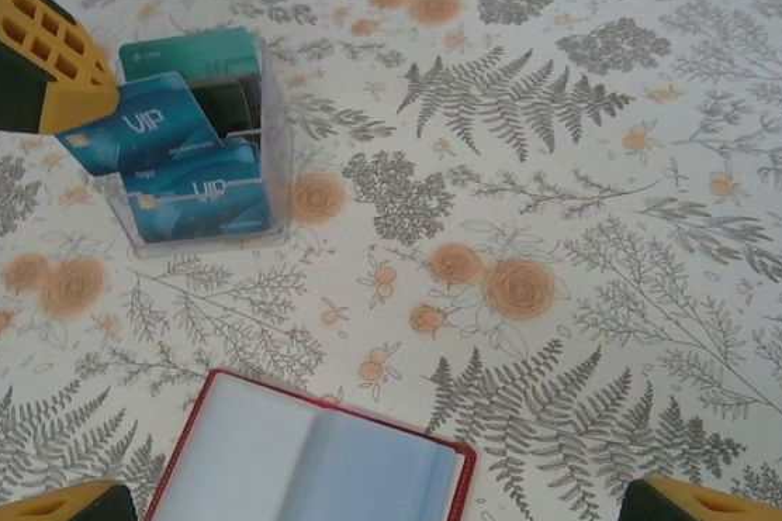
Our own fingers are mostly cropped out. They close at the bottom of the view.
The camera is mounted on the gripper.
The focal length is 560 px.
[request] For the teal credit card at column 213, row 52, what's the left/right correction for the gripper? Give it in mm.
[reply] left 104
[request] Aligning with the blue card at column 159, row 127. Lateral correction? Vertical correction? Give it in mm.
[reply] left 121, up 25
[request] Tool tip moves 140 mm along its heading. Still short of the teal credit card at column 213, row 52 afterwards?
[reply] Yes.
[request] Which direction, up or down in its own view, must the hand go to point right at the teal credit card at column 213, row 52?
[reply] up
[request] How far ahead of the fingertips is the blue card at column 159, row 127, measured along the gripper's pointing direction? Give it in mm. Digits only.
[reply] 250
